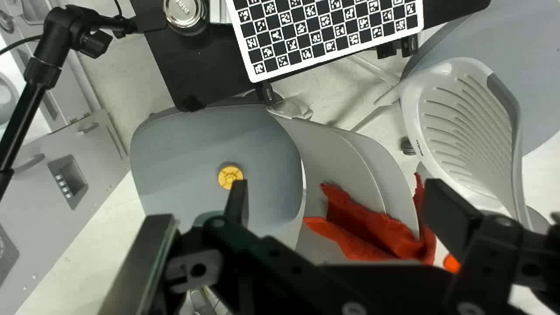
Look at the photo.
What depth would a depth sensor at the camera report for the spot at pixel (336, 222) in inches? Roughly is fine. Reply in plain English.
Relative to the camera, the spot at pixel (336, 222) sits at a depth of 29 inches.

the depth at the spot at pixel (262, 225) in inches? Roughly is fine. Reply in plain English.
Seen from the camera, the spot at pixel (262, 225) lies at a depth of 40 inches.

Need depth of the spot at pixel (449, 35) from the camera. I need it in inches. Roughly is fine. Reply in plain English.
The distance between the lens and the spot at pixel (449, 35) is 33 inches.

Kindly provide the distance between the spot at pixel (449, 35) and the spot at pixel (262, 225). I need it in inches. Roughly is fine. Reply in plain English.
As the crow flies, the spot at pixel (449, 35) to the spot at pixel (262, 225) is 30 inches.

How far apart, point to point, are the spot at pixel (336, 222) and the spot at pixel (306, 47) in inches? Roughly is fine. Reply in plain English.
The spot at pixel (336, 222) and the spot at pixel (306, 47) are 16 inches apart.

Checking: how far is the spot at pixel (531, 33) from my camera right now in inches? Roughly is fine. Reply in plain English.
The distance between the lens and the spot at pixel (531, 33) is 34 inches.

Find the depth of the spot at pixel (329, 216). I need it in inches. Roughly is fine. Reply in plain English.
In this image, the depth of the spot at pixel (329, 216) is roughly 30 inches.

